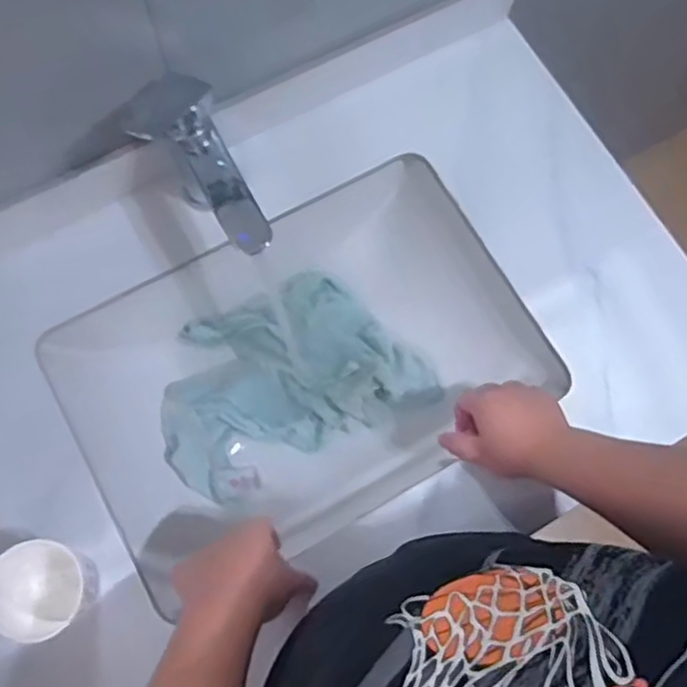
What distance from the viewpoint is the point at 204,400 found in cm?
76.2

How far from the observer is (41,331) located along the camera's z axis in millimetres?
667

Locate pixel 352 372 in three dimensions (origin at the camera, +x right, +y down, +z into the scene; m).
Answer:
(0.011, 0.033, 0.775)

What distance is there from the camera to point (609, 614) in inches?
12.37

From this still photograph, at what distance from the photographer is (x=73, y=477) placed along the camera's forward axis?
0.639m

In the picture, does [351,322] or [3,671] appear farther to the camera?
[351,322]

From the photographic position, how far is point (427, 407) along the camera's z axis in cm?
76.7

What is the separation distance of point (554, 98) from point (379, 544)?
1.645ft

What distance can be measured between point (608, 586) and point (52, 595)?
18.15 inches

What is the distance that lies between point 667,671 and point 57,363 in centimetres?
58.8

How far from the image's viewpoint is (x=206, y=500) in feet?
2.343

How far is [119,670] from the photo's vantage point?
59.9 cm

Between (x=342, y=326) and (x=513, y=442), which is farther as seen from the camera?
(x=342, y=326)

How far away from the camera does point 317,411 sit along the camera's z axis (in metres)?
0.766

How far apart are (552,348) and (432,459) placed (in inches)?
6.36

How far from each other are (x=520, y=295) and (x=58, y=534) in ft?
1.617

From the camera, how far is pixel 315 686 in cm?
46.6

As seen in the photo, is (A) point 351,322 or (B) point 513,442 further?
(A) point 351,322

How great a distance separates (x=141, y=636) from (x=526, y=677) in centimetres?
41.5

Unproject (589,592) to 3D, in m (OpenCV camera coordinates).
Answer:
(0.120, 0.121, 0.336)

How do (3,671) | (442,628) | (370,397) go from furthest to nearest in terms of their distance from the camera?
(370,397), (3,671), (442,628)

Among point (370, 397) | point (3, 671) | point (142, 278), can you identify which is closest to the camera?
point (3, 671)

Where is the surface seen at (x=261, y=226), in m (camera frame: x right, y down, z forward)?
(-0.068, -0.097, 0.570)
